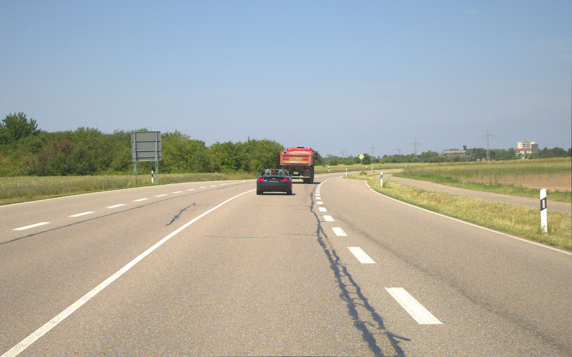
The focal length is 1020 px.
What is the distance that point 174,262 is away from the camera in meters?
15.7

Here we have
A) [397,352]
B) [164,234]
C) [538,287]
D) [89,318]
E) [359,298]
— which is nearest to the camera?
[397,352]

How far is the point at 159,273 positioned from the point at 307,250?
177 inches

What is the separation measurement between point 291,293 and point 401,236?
9.66m

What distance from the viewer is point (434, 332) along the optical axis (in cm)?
939

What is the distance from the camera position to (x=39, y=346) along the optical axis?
8463 millimetres

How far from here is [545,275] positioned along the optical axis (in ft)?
46.9

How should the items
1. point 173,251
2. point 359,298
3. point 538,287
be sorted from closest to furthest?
1. point 359,298
2. point 538,287
3. point 173,251

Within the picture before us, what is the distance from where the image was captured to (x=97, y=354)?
26.6 ft

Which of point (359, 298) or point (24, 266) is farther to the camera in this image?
point (24, 266)

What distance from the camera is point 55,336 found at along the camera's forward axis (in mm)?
8994

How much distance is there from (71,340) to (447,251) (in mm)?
10445

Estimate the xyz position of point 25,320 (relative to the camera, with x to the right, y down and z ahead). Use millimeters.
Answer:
(-2493, 1396, 9843)

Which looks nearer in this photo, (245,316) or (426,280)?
(245,316)

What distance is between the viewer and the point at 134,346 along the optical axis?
8536mm

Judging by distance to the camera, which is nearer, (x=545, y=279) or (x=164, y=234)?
(x=545, y=279)

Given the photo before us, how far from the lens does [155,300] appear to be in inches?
452

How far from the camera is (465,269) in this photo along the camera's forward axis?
49.2ft

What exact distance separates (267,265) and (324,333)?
6.12 meters

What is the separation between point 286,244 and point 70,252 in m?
4.21

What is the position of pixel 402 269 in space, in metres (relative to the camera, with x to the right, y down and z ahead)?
(1.76, 1.38, 15.06)

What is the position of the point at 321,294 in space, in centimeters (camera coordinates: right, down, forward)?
(44, 141, 1206)

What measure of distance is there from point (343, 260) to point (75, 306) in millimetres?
6574
